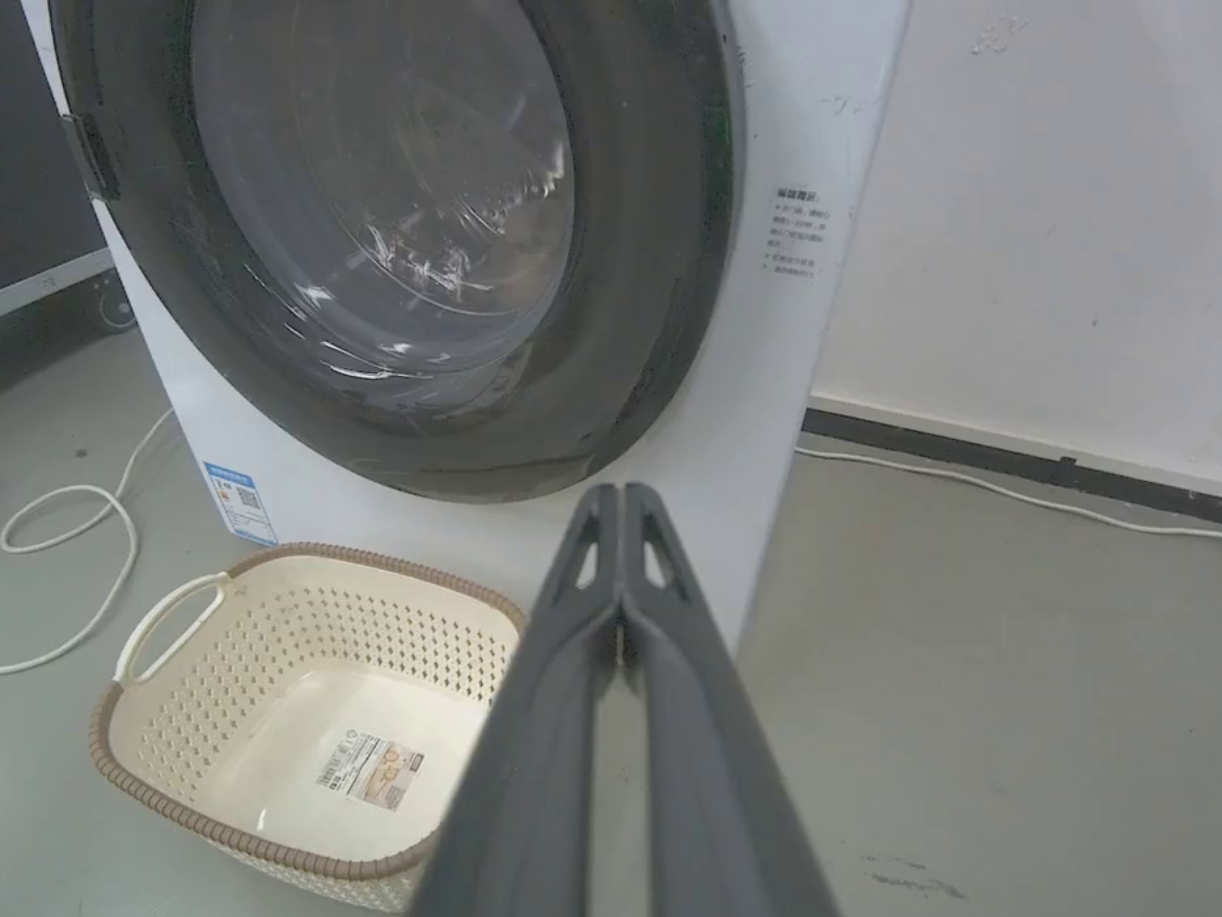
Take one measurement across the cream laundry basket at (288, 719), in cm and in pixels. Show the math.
True size ≈ 25.4 cm
Opposite edges: (232, 855), (359, 551)
Size in the image = √((359 − 232)² + (855 − 551)²) = 329 px
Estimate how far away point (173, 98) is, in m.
0.437
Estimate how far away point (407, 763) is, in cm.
58.0
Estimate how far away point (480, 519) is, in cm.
58.3
